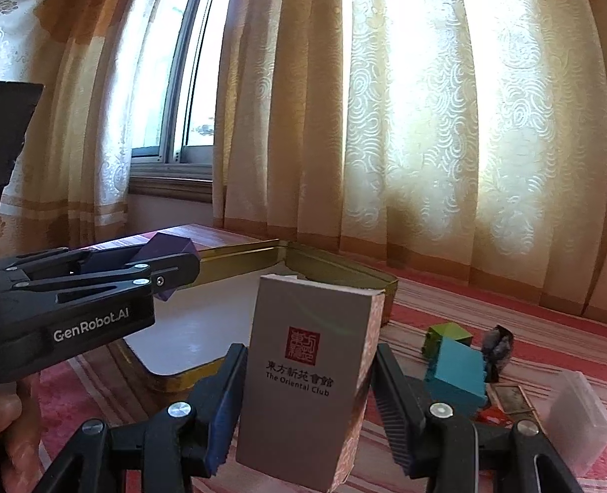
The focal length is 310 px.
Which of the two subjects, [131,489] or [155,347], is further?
[155,347]

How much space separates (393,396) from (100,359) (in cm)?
23.7

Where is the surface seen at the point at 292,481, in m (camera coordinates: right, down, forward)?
(-0.004, 0.082, 0.084)

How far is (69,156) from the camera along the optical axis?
888 millimetres

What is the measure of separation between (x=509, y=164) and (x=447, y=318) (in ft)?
0.956

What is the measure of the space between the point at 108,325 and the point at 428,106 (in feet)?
1.812

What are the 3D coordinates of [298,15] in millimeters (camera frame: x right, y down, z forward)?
(-12, -487, 505)

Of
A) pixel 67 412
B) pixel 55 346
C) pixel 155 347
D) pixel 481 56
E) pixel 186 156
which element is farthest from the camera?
pixel 186 156

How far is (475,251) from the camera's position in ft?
1.594

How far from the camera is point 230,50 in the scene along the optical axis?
0.608 metres

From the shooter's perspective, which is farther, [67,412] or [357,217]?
[357,217]

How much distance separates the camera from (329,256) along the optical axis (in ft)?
1.334

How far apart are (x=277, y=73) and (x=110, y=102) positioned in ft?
1.947

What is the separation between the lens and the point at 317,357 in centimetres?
9.1

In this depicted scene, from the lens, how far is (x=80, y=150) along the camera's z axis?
2.779ft

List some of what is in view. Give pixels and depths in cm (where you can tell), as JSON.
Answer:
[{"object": "gold tin tray", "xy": [250, 253], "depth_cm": 41.7}, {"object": "grey-and-pink printed carton", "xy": [306, 371], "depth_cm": 9.1}, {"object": "clear plastic box", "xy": [577, 419]}]

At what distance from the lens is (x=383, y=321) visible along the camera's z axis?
1.064 ft

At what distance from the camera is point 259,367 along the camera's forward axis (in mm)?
97
